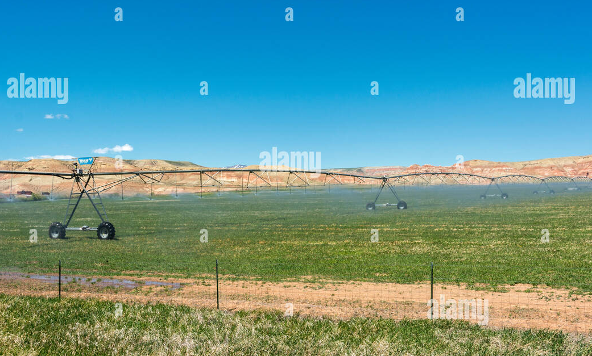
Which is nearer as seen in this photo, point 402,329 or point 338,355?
point 338,355

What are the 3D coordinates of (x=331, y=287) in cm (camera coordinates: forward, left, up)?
(1606, -129, -403)

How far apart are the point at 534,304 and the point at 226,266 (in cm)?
1294

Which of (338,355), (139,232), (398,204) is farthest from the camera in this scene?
(398,204)

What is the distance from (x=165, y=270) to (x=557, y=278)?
53.1 feet

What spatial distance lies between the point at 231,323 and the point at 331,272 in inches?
349

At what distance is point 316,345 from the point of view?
346 inches

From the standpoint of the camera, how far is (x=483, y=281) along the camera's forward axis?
655 inches

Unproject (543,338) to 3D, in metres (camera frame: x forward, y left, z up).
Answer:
(9.44, -5.32, -3.46)

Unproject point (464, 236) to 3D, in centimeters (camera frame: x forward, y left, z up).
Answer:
(2997, -1145, -399)

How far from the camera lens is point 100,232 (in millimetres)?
29978

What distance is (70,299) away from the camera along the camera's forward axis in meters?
13.4

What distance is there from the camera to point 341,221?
43.5 metres

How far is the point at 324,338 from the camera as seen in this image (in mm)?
9196

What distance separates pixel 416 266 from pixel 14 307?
1529 centimetres

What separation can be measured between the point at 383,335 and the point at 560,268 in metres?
13.1

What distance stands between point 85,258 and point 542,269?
21.7 m

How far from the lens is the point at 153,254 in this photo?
24.0 metres

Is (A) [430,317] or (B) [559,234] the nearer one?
(A) [430,317]

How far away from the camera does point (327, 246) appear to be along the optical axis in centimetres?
2657

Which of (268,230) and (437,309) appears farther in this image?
(268,230)

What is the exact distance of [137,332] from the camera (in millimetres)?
9623

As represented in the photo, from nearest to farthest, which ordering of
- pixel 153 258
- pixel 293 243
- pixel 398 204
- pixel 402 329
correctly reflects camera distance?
pixel 402 329 → pixel 153 258 → pixel 293 243 → pixel 398 204
